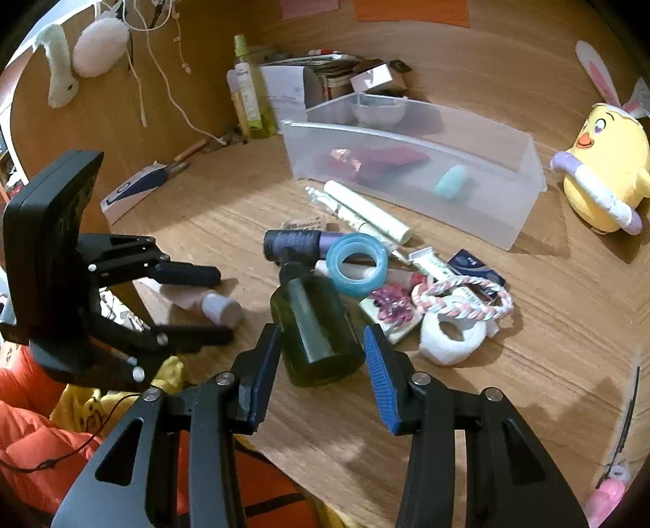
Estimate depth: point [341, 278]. 155 millimeters
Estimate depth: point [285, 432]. 120 millimeters
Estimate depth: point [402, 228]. 194 millimeters
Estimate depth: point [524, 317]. 139 millimeters
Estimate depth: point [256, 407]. 67 millimeters
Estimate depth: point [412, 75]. 320 millimeters
